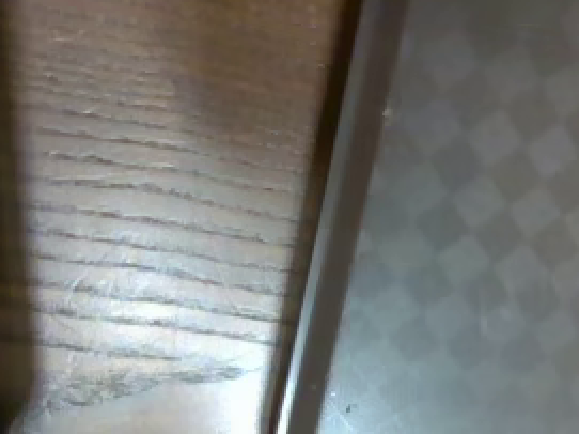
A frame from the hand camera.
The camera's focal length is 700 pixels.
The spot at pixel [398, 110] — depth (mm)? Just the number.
182
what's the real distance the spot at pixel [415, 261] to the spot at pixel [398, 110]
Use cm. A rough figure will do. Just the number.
4
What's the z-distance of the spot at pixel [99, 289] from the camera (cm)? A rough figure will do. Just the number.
19
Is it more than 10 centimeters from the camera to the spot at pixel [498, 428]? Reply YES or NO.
YES.
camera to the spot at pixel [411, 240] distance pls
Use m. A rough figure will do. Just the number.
0.19
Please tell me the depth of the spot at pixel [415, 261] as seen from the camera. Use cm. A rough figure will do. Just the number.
19
